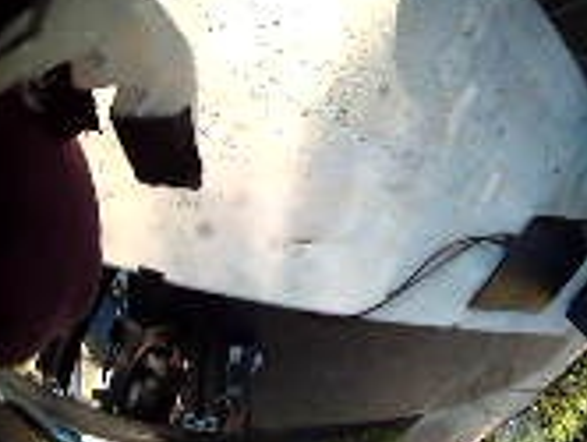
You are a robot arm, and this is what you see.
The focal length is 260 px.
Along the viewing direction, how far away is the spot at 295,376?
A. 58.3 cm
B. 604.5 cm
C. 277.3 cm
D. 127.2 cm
D
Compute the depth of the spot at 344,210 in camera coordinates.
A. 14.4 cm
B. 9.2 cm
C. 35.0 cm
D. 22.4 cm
C
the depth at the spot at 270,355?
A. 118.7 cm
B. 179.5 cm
A
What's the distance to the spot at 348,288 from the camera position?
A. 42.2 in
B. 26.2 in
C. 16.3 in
C
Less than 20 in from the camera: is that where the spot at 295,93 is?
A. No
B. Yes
B
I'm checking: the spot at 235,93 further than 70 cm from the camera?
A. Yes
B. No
B
